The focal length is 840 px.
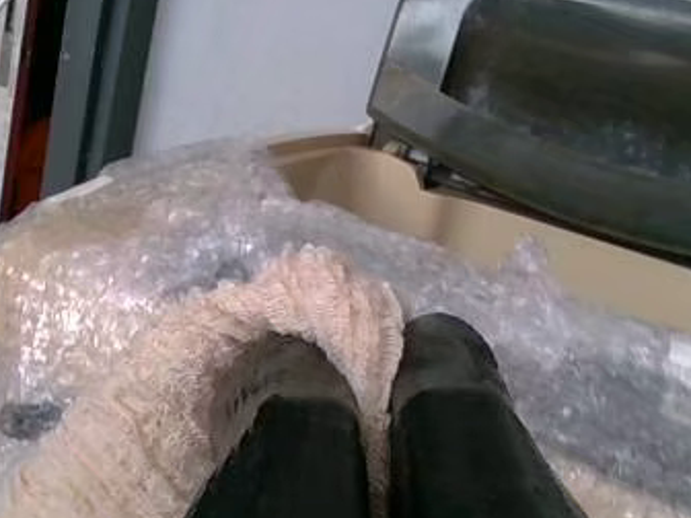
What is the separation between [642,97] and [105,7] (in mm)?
594

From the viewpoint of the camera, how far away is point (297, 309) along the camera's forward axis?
9.1 centimetres

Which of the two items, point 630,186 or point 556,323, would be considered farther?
point 630,186

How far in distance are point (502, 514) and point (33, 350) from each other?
1.130ft

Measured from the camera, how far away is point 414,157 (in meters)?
0.69

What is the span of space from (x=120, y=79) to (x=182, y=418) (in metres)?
0.92

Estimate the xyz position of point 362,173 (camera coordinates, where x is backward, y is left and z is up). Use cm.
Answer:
(-64.3, -1.3, 6.4)

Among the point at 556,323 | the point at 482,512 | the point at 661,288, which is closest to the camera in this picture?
the point at 482,512

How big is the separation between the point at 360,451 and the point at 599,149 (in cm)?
59.9

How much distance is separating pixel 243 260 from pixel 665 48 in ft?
1.31

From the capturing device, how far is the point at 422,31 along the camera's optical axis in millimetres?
672

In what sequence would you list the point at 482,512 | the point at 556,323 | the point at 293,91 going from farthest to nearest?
the point at 293,91, the point at 556,323, the point at 482,512

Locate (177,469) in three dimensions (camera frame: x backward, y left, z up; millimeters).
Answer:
(-93, 19, -24)

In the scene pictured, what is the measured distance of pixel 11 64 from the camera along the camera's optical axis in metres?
1.06

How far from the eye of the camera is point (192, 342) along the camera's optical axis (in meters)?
0.10

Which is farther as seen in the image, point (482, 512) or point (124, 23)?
point (124, 23)

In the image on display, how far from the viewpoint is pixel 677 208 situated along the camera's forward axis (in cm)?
60.5

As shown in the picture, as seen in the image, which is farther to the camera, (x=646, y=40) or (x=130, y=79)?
(x=130, y=79)

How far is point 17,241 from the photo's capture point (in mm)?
390

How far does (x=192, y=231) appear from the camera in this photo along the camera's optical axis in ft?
1.24

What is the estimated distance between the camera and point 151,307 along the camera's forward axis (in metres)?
0.34

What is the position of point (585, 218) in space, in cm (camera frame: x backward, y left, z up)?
(-62.9, -17.7, 2.9)

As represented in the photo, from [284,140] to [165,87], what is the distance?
1.594ft
